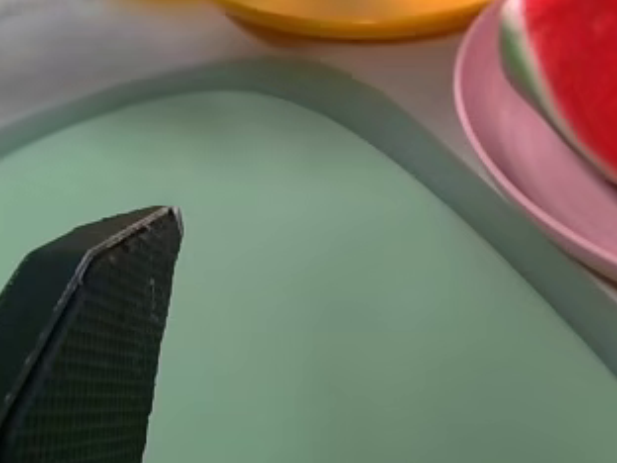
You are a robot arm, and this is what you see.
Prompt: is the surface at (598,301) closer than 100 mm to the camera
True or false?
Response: false

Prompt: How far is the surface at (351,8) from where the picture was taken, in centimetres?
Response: about 33.2 cm

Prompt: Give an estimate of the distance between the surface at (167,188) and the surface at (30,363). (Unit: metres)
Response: about 0.205 m

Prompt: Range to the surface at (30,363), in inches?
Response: about 2.6 in

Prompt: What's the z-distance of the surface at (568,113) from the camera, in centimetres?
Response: about 21.3 cm

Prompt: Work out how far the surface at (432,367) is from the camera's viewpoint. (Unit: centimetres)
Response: about 20.6 cm

